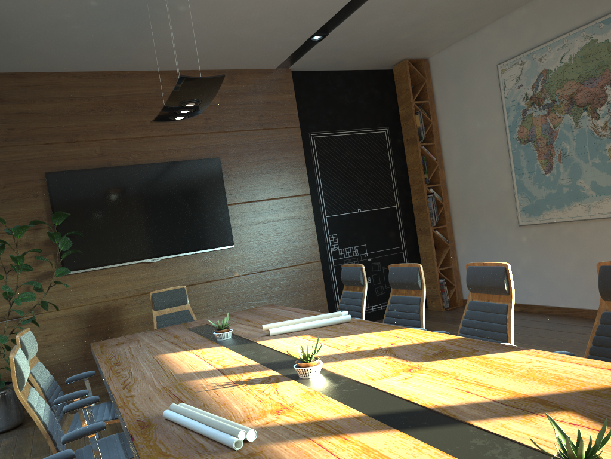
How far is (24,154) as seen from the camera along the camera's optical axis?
5855 mm

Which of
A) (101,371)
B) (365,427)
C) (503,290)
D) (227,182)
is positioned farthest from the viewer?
(227,182)

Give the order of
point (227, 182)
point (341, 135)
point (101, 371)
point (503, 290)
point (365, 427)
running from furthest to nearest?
1. point (341, 135)
2. point (227, 182)
3. point (101, 371)
4. point (503, 290)
5. point (365, 427)

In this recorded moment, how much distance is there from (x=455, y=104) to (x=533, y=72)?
1364mm

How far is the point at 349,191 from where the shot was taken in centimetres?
773

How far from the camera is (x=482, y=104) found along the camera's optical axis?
7.04 m

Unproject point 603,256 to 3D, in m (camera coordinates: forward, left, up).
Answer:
(5.83, -3.29, -0.03)

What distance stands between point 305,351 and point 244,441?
1.28 m

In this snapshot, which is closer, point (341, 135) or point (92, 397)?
point (92, 397)

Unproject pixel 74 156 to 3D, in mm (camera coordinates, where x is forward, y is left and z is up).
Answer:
(6070, 2655, 1120)

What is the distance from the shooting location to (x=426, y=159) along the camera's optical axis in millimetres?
7868

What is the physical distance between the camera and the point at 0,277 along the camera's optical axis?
521cm

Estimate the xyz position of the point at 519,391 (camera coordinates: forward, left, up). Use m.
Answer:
(1.98, -0.80, -0.52)

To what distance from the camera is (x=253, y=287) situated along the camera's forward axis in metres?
6.96

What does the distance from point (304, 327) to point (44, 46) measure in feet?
13.0

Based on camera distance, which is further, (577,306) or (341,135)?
(341,135)

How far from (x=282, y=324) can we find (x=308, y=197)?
147 inches

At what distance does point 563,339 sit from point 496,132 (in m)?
2.88

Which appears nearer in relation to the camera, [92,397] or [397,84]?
[92,397]

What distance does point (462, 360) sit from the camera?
249 cm

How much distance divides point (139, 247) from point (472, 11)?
479 cm

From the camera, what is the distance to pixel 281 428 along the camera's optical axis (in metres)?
1.99

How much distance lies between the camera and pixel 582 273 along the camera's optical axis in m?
6.10
